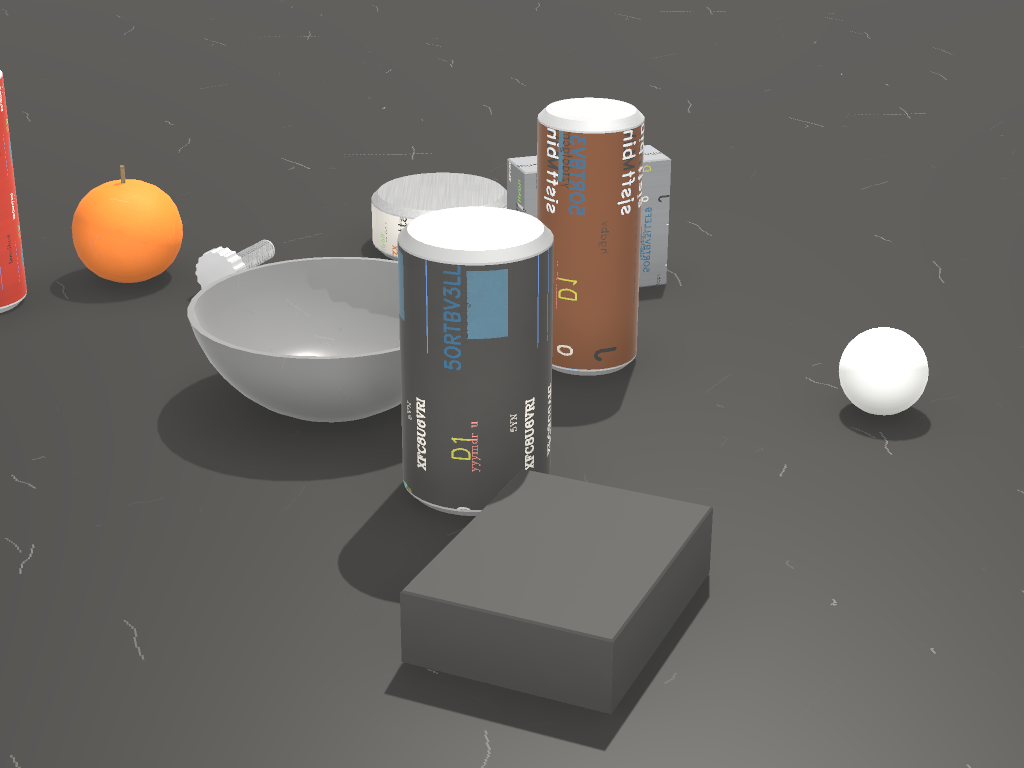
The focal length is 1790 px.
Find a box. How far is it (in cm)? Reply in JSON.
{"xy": [558, 589], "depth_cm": 65.9}
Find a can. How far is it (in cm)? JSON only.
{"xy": [474, 353], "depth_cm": 74.4}
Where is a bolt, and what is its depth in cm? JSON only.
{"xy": [231, 262], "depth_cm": 100.5}
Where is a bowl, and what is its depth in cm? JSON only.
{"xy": [306, 325], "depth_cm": 93.2}
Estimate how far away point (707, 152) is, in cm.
129.4
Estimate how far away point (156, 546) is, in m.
0.753
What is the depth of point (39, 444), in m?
0.843
